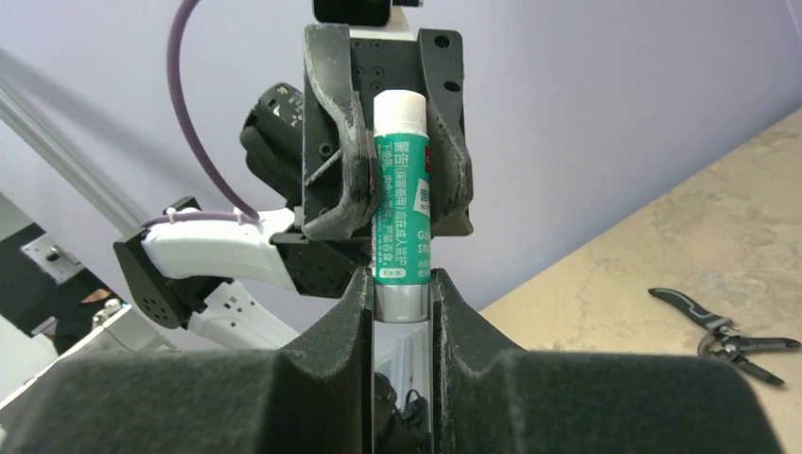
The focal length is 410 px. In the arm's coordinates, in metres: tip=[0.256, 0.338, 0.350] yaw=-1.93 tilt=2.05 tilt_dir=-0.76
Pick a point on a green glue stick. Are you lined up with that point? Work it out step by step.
Green glue stick: pixel (402, 218)
Going straight down, the gripper lands at: (403, 305)
Offset right in the image ~ 0.020 m
Offset up in the image ~ -0.017 m (measured in the arm's xy plane; from this camera angle, the point appears above the landing spot)
Image right, in the arm's axes = (cos(yaw), sin(yaw)) = (cos(-1.93), sin(-1.93)) = (-0.352, -0.936)
Image up, in the arm's axes = (-sin(yaw), cos(yaw)) = (0.936, -0.352)
Move = offset right * image right + offset up * image up = 0.020 * (-0.352, -0.936) + (-0.017) * (0.936, -0.352) = (-0.023, -0.013) m
Target = tip + move = (0.256, 0.338) + (-0.023, -0.013) = (0.233, 0.325) m
Length of the move = sqrt((-0.023)**2 + (-0.013)**2) = 0.026 m
Lined up (within 0.02 m)? 0.026 >= 0.02, so no
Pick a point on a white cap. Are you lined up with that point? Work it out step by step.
White cap: pixel (399, 104)
Going straight down, the gripper lands at: (403, 305)
Offset right in the image ~ 0.040 m
Offset up in the image ~ -0.005 m (measured in the arm's xy plane; from this camera angle, the point appears above the landing spot)
Image right, in the arm's axes = (cos(yaw), sin(yaw)) = (cos(-1.93), sin(-1.93)) = (-0.352, -0.936)
Image up, in the arm's axes = (-sin(yaw), cos(yaw)) = (0.936, -0.352)
Move = offset right * image right + offset up * image up = 0.040 * (-0.352, -0.936) + (-0.005) * (0.936, -0.352) = (-0.019, -0.036) m
Target = tip + move = (0.256, 0.338) + (-0.019, -0.036) = (0.237, 0.302) m
Length of the move = sqrt((-0.019)**2 + (-0.036)**2) = 0.041 m
Lined up (within 0.02 m)? 0.041 >= 0.02, so no
